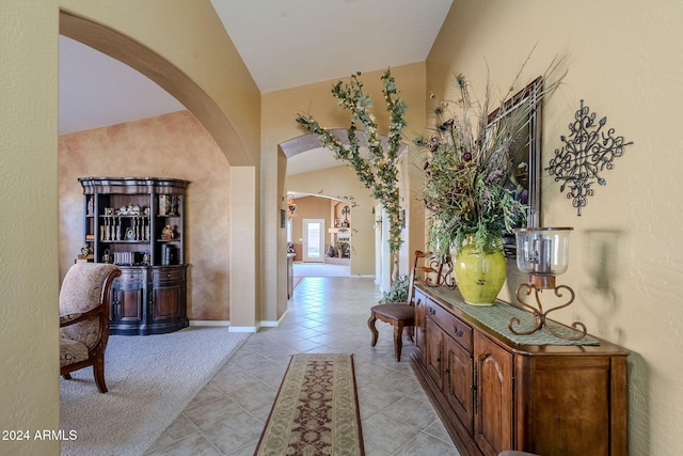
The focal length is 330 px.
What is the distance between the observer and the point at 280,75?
4441 mm

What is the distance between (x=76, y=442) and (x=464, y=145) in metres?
3.27

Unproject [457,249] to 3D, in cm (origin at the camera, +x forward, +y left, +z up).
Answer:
(230, -81, -15)

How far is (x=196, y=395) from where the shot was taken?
2.79 metres

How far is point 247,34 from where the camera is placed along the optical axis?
140 inches

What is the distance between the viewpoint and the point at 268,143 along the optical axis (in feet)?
16.0

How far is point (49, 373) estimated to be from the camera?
1.33 metres

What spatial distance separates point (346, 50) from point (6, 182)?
3.81 meters

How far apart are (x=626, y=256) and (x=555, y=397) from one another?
678 mm

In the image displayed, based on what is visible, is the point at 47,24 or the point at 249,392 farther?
the point at 249,392

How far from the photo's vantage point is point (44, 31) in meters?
1.33

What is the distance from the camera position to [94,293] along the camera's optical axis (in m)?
2.88

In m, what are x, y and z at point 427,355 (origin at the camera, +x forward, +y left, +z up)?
(2.82, -0.74, -1.09)

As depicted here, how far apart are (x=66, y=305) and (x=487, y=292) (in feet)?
11.4

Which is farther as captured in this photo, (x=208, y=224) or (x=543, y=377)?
(x=208, y=224)

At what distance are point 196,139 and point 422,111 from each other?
3388 mm

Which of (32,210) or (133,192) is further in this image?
(133,192)

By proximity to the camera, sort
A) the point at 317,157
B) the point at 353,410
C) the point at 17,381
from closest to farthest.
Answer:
the point at 17,381 < the point at 353,410 < the point at 317,157

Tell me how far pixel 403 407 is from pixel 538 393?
146 cm

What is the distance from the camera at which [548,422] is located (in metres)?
1.38

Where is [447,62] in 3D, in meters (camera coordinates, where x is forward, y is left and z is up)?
(3.81, -1.24, 1.93)

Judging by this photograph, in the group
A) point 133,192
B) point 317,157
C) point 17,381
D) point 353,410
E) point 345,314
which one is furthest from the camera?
point 317,157

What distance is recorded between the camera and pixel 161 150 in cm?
496
